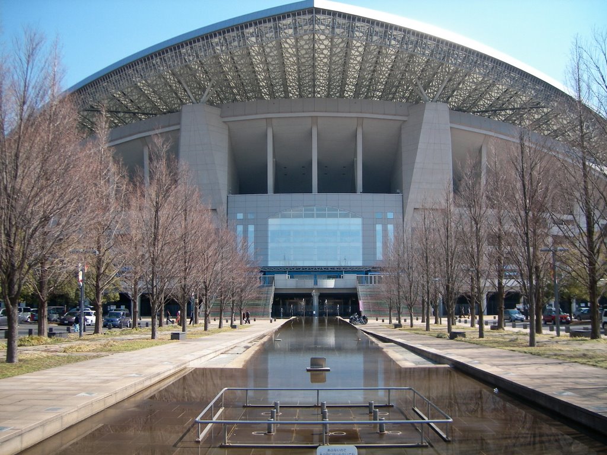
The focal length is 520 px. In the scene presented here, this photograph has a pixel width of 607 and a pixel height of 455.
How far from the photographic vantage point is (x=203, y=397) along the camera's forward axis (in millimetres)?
11469

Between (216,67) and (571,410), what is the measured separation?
2610 inches

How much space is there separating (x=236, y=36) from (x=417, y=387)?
2215 inches

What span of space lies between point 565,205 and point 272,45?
47486 millimetres

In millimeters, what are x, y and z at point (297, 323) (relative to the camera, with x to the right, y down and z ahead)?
(-624, 10600, 57750)

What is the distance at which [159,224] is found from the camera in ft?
94.5

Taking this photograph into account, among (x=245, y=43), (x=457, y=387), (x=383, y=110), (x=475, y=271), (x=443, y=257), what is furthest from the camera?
(x=383, y=110)

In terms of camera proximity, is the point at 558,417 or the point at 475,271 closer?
the point at 558,417

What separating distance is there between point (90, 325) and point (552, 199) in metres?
43.6

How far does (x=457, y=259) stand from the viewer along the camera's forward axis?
34594 mm

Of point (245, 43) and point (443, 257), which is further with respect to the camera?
point (245, 43)

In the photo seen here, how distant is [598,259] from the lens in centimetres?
2511

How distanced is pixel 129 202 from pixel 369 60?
40.4m

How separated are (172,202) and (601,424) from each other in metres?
26.4

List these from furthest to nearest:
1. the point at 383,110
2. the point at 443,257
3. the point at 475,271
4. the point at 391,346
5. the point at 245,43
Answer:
the point at 383,110, the point at 245,43, the point at 443,257, the point at 475,271, the point at 391,346

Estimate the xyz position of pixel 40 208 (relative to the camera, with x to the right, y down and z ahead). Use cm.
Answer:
(-820, -60, 1627)

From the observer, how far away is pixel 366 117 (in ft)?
253

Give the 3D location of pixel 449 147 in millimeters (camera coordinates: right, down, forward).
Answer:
(21291, -11617, 76000)

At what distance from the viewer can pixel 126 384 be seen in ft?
37.7

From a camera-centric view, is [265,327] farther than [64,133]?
Yes

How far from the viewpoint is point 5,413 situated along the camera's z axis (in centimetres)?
852

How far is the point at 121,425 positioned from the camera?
8812 mm

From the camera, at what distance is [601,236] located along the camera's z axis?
20.5 metres
